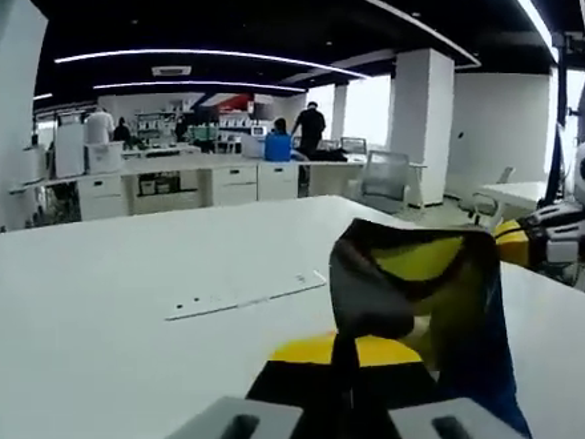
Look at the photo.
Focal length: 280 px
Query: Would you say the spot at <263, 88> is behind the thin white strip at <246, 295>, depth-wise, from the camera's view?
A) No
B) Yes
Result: B)
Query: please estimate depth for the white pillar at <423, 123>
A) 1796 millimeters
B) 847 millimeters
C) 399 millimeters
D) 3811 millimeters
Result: D)
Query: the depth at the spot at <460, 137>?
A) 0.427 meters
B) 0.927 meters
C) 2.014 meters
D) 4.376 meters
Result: D)
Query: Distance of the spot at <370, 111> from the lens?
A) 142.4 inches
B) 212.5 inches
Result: B)
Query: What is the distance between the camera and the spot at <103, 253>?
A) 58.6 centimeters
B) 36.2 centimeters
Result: A)
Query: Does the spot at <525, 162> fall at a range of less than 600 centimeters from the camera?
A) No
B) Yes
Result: B)
